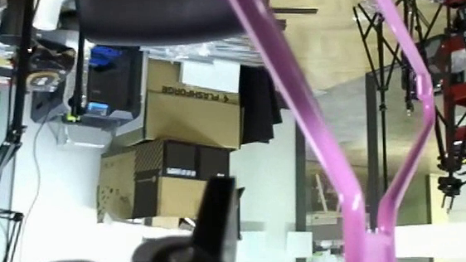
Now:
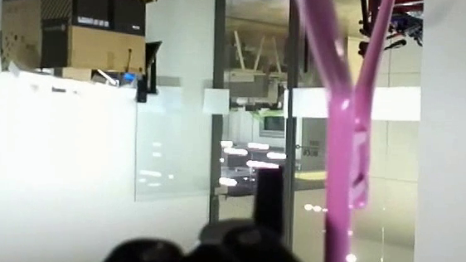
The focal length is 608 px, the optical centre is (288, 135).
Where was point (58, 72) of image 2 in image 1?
[148, 221]
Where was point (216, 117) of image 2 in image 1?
[299, 261]
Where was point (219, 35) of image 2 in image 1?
[300, 178]
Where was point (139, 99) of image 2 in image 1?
hidden
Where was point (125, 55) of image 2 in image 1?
hidden
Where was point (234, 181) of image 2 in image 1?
out of view
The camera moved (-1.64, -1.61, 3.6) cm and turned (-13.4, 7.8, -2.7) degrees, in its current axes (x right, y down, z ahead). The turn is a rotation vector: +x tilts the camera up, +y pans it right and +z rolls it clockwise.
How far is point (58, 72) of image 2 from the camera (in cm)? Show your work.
Match in image 1: (148, 221)
Lens distortion: small
Corrected for the turn = (148, 221) rotated by (13.4, -7.8, 2.7) degrees = (57, 70)
Parallax in y = 70 - 72 = -2 px, too small to triangulate
Depth by eye: about 359.3 cm
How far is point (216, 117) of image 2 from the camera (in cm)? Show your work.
Match in image 1: (299, 261)
Lens distortion: small
Corrected for the turn = (299, 261) rotated by (13.4, -7.8, 2.7) degrees = (214, 116)
Parallax in x = 214 - 216 = -2 px, too small to triangulate
Depth by eye: about 493.2 cm
